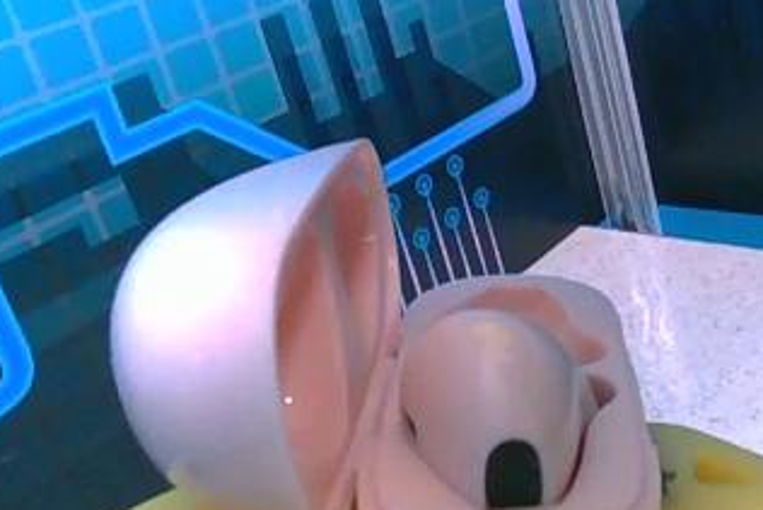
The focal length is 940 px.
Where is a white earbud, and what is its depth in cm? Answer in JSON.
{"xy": [496, 400], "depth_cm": 6.5}
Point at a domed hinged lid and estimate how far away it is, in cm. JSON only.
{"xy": [254, 305], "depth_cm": 5.8}
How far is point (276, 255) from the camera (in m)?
0.062
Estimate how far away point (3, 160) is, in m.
0.530
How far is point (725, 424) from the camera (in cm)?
59.1
